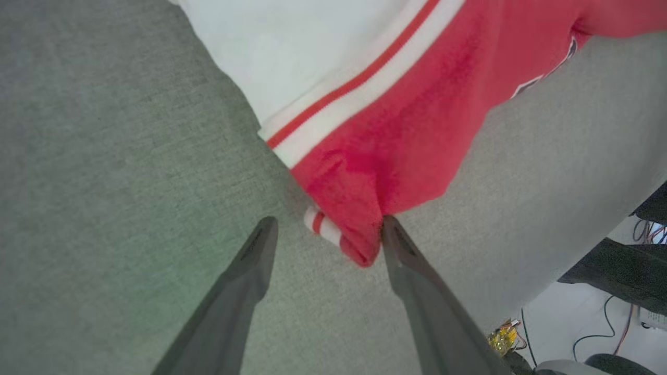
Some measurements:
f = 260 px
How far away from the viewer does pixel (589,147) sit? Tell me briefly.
The distance between the lens and pixel (589,147) is 22.2 cm.
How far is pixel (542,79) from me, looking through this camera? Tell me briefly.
The distance between the lens and pixel (542,79) is 18.8 cm.
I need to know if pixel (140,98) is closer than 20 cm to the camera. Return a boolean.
true
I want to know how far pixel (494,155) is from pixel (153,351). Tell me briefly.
The distance separating pixel (494,155) and pixel (153,351) is roughly 23.6 cm.
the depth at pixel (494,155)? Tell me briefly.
The camera's distance to pixel (494,155) comes out to 18.0 cm.
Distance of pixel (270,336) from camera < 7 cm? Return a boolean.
false
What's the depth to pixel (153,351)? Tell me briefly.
The range from the camera to pixel (153,351) is 12.6 cm.
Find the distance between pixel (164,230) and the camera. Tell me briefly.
The depth of pixel (164,230) is 12.1 cm.
